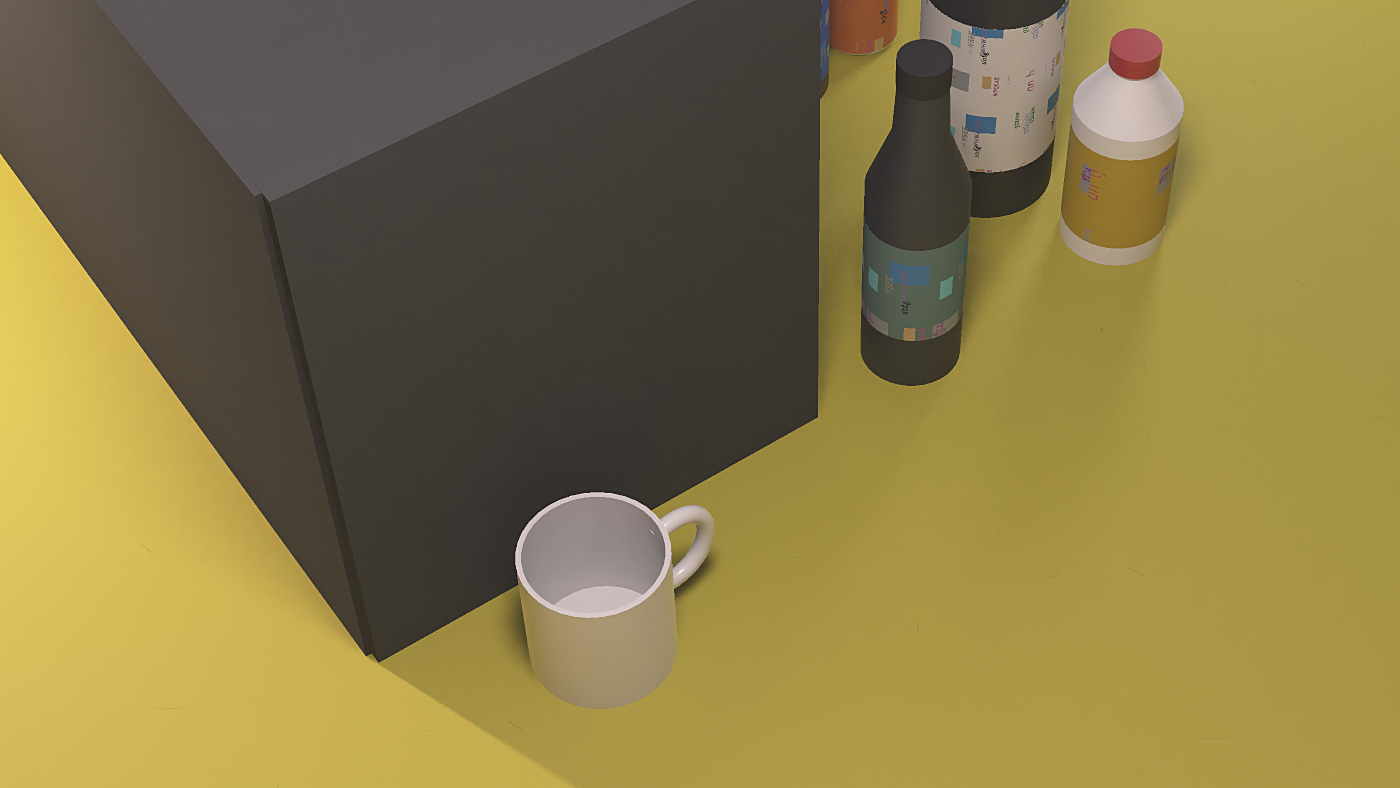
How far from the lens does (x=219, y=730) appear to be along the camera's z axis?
129.0cm

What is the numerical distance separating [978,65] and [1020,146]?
0.245ft

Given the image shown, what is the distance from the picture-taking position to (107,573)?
1361 mm

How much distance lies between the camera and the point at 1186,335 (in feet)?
4.760

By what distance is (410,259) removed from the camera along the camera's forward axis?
1123 millimetres

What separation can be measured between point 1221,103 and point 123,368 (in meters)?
0.723

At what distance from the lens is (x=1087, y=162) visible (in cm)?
143.9

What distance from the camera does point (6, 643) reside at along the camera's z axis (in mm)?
1332

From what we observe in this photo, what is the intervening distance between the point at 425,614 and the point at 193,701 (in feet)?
0.436

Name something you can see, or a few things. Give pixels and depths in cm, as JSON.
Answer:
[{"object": "bottle", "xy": [1121, 154], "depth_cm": 142.0}]

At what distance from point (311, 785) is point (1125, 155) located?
23.28 inches

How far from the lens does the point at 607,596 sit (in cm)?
133.4

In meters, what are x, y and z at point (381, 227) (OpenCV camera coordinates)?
(-0.145, -0.076, 1.098)

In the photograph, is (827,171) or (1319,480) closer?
(1319,480)

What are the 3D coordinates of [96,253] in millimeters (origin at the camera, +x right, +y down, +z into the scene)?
(-364, -85, 1453)

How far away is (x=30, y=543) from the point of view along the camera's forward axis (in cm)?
137.7

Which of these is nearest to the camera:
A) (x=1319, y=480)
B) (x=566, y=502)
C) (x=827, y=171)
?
(x=566, y=502)

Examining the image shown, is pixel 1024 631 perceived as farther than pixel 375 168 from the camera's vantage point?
Yes
